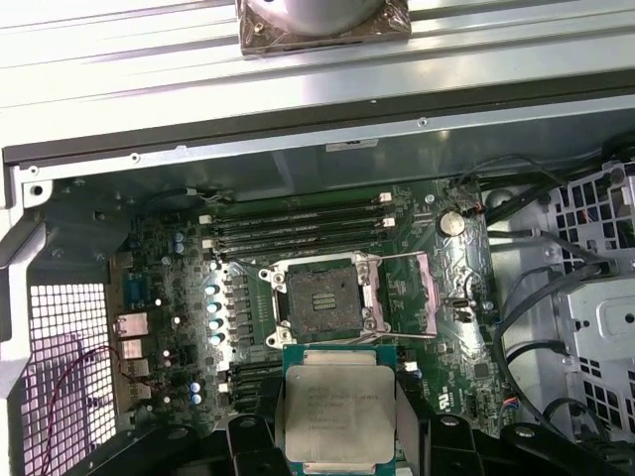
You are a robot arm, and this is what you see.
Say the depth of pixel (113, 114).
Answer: 362 millimeters.
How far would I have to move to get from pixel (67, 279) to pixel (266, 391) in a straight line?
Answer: 183 millimeters.
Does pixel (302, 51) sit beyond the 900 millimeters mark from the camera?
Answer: Nope.
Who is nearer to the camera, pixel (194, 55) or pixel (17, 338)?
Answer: Pixel (17, 338).
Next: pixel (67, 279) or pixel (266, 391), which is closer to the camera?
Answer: Pixel (266, 391).
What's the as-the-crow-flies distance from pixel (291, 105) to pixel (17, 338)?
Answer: 273 millimeters.
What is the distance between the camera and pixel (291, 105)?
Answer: 362 millimeters.
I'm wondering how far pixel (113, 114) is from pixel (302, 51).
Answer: 185 millimeters.
